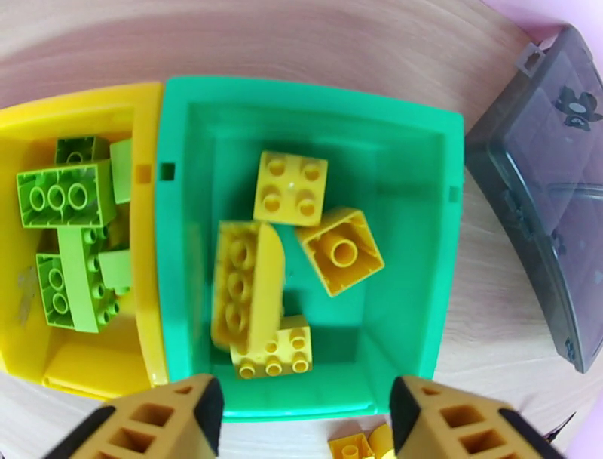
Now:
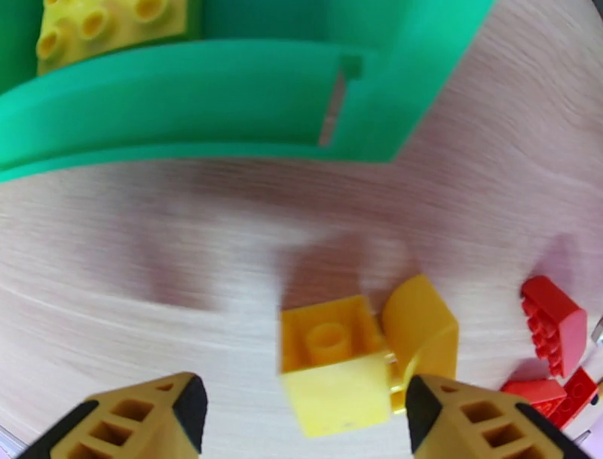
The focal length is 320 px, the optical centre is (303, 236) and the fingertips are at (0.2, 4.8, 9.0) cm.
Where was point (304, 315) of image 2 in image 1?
[339, 442]
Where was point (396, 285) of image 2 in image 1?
[375, 428]
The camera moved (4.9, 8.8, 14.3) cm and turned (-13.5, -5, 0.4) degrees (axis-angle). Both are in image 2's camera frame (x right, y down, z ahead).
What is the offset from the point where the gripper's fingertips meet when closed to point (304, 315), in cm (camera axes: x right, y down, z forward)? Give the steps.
Match in image 1: (339, 442)
Lens distortion: too large to triangulate
Depth by eye: about 10.8 cm
Right of the camera = (x - centre x) * depth / focal length = (304 - 303) * 10.8 / 320 = 0.0 cm
Down from the camera = (y - centre y) * depth / focal length = (315 - 236) * 10.8 / 320 = 2.7 cm
Offset = (right, down, depth) - fingertips = (0.0, 2.7, 10.8) - (0.2, 4.8, 9.0) = (-0.2, -2.1, 1.8) cm
Between the fingers? no
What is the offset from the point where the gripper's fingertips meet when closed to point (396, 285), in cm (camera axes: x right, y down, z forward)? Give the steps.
Match in image 1: (375, 428)
Lens distortion: too large to triangulate
Depth by eye: about 11.1 cm
Right of the camera: about 3.4 cm
Down from the camera: about 1.8 cm
Offset = (right, down, depth) - fingertips = (3.4, 1.8, 11.1) - (0.2, 4.8, 9.0) = (3.2, -3.0, 2.1) cm
Between the fingers? no
